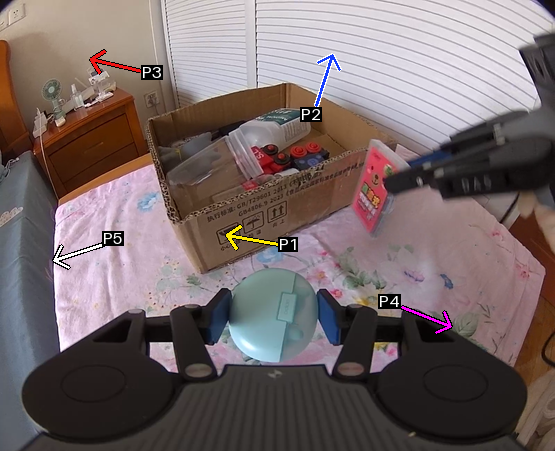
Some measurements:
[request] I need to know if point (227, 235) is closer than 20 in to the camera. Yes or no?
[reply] Yes
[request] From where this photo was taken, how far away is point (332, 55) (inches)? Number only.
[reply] 19.9
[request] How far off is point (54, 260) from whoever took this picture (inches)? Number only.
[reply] 9.6
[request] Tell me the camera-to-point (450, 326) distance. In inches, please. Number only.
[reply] 7.7
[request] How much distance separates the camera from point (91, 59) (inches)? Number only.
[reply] 32.1
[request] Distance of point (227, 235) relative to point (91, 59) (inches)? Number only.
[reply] 53.8
